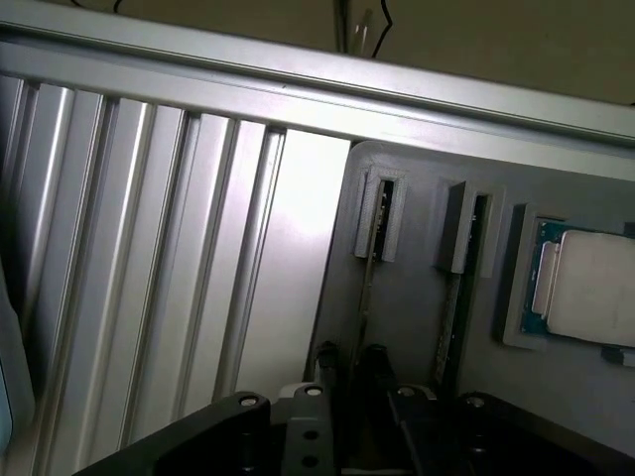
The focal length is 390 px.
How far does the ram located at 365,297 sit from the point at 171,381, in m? It's about 0.10 m.
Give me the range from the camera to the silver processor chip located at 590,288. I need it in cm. 15 cm from the camera.
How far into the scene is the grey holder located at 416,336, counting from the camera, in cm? It's roughly 17 cm from the lens.
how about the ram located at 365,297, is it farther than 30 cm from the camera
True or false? False.
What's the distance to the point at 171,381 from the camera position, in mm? Roughly 181 mm from the viewpoint.
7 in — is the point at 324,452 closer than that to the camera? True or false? True.
